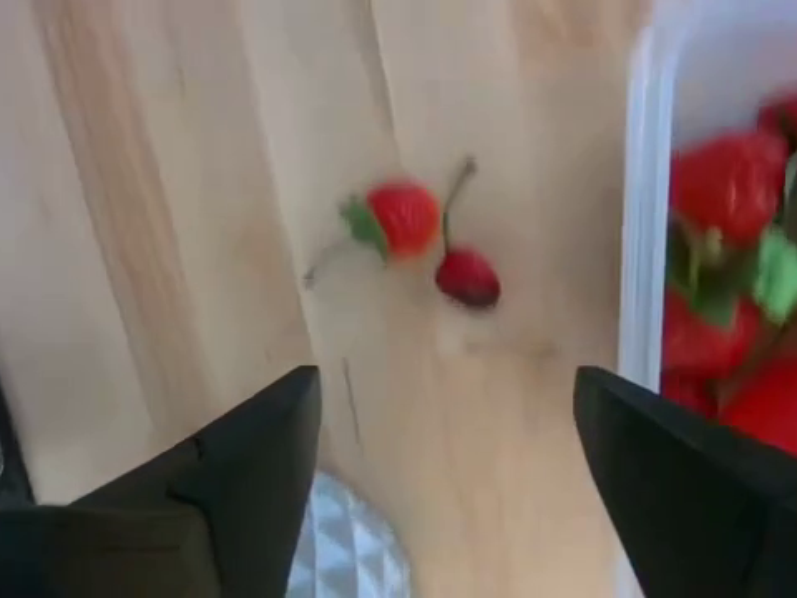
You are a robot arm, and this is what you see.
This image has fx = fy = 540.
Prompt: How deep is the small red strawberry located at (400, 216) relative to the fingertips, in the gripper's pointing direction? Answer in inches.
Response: 2.9

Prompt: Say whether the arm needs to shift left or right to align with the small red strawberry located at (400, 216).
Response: left

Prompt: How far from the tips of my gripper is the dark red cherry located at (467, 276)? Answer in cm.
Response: 7.2

